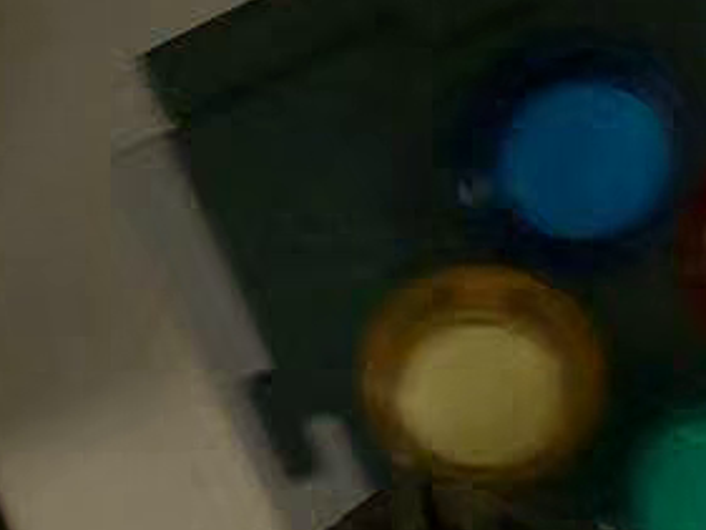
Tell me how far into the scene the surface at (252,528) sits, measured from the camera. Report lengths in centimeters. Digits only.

25.2

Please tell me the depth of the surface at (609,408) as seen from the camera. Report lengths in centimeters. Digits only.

14.8

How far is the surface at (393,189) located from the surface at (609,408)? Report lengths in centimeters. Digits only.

4.3

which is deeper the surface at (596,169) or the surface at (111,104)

surface at (111,104)

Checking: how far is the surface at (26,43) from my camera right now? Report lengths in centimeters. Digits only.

24.1

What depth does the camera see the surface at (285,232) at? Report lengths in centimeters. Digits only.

15.0

